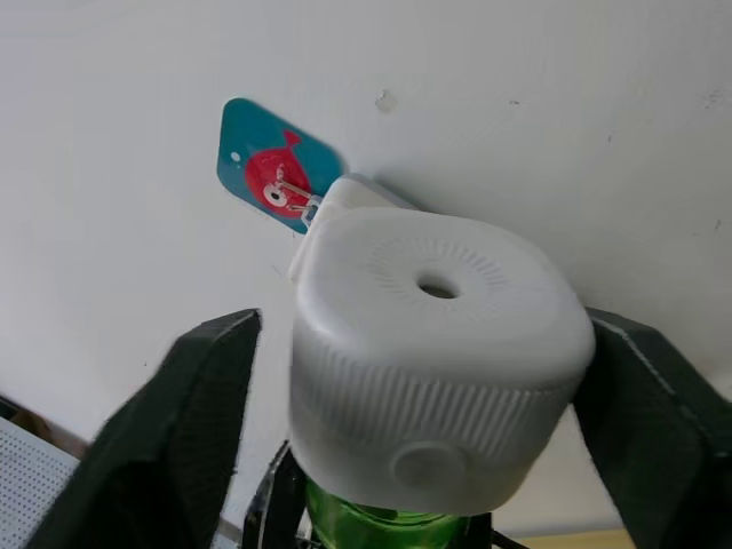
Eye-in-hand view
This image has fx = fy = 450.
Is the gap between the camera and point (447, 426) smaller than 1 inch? No.
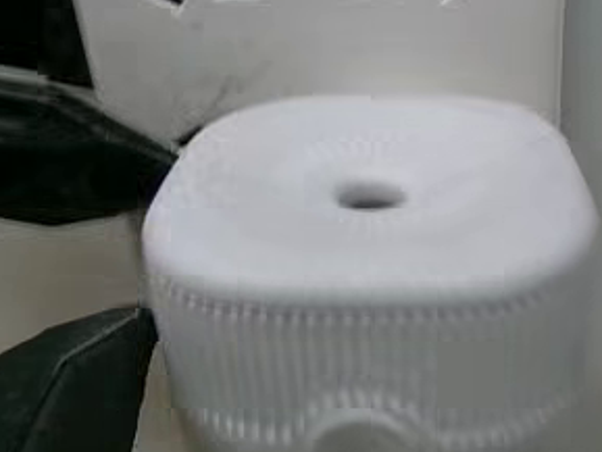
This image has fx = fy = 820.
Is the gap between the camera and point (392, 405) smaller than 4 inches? Yes.
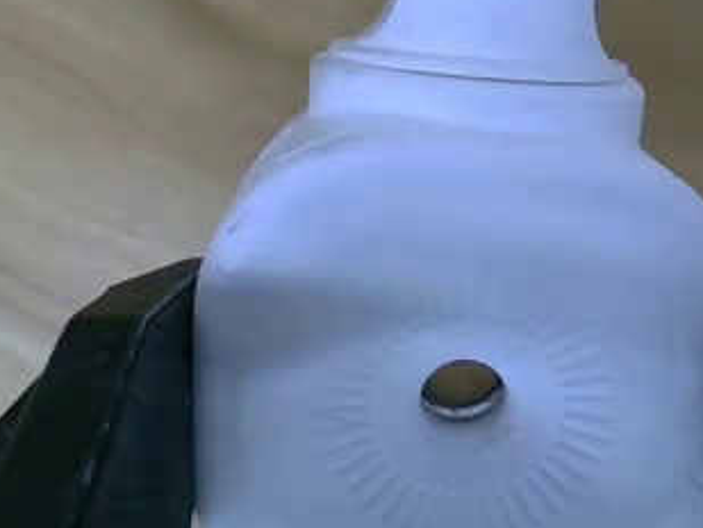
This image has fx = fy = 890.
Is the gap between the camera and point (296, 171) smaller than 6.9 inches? Yes.
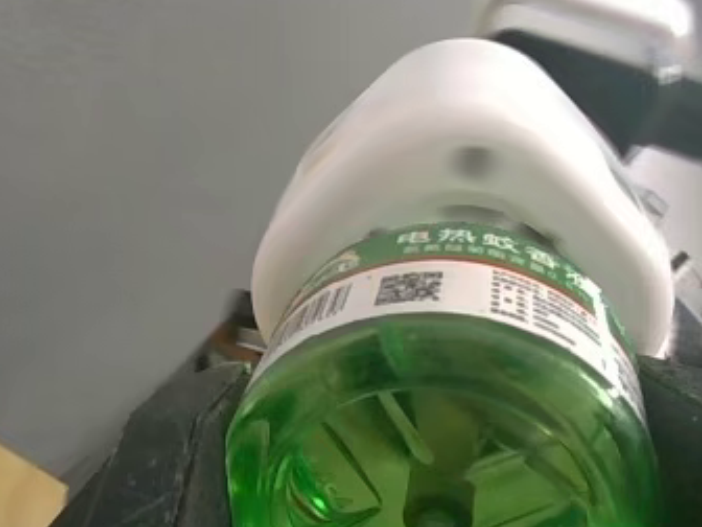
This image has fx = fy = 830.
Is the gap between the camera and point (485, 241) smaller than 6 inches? Yes.
